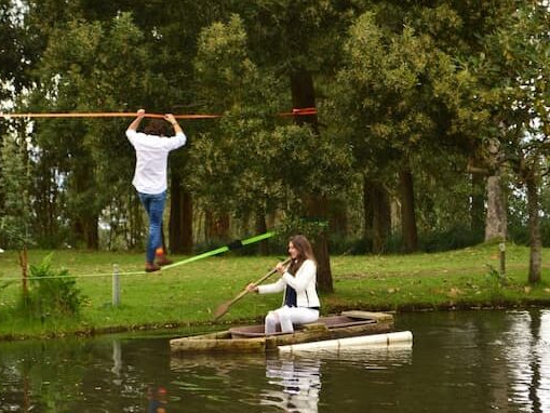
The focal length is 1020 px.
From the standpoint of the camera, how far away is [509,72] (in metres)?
22.7

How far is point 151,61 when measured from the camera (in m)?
22.5

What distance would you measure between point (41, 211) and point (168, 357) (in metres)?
36.5

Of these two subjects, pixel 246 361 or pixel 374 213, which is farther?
pixel 374 213

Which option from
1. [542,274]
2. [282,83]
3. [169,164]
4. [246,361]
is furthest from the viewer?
[169,164]

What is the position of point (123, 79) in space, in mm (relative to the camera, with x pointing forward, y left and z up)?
(22101, 3293, 2765)

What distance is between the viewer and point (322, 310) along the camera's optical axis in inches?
922

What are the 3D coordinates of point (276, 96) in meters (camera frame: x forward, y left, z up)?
(21.94, -0.02, 2.36)

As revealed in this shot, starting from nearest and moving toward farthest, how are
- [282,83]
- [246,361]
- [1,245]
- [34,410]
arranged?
[34,410]
[246,361]
[282,83]
[1,245]

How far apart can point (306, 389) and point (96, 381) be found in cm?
328

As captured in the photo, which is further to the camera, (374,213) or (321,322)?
(374,213)

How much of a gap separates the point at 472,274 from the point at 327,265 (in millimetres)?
5500

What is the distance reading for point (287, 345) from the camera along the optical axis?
57.5ft

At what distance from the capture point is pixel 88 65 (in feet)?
73.1

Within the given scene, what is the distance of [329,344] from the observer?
699 inches

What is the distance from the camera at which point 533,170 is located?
81.5 feet

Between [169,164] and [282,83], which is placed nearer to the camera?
[282,83]

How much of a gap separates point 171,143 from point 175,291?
33.0ft

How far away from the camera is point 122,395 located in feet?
45.9

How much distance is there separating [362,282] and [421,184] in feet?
64.9

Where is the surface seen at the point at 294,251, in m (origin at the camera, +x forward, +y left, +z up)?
(17.26, -0.33, -0.76)

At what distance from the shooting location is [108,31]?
23.9 metres

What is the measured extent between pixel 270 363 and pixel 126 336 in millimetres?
5056
